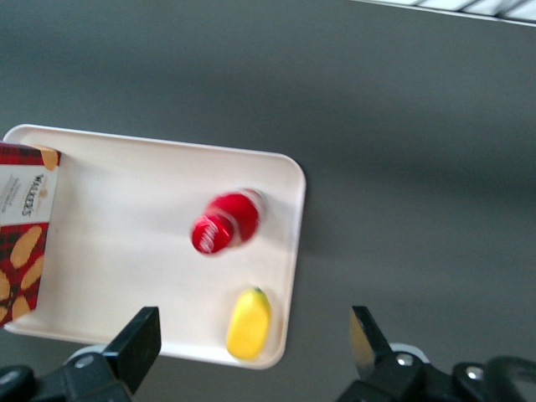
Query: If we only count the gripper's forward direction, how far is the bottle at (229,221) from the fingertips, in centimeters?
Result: 9.0 cm
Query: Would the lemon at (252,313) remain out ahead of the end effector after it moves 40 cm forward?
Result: Nope
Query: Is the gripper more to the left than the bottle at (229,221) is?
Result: Nope
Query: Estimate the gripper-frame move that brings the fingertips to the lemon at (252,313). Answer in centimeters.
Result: Left: 1.4 cm, down: 10.5 cm, forward: 20.8 cm
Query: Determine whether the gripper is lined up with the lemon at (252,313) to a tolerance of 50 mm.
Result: Nope
